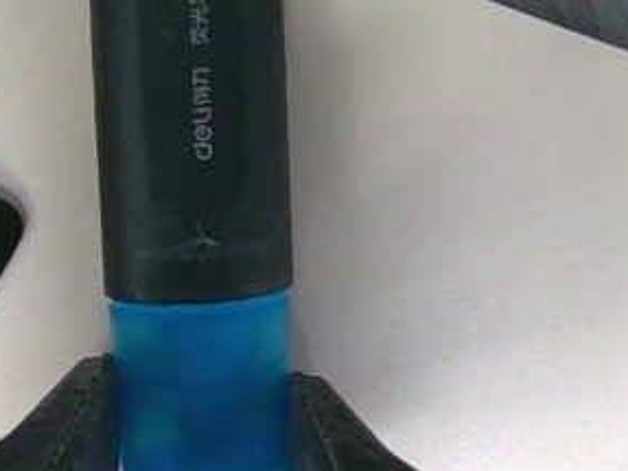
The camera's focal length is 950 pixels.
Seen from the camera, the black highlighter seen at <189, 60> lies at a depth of 12.2 cm.
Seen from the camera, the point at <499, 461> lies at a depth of 16.1 cm.
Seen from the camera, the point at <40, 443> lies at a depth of 10.5 cm.
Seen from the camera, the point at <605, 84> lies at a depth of 14.8 cm.
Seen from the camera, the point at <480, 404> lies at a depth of 15.9 cm.
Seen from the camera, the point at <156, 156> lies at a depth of 12.4 cm.
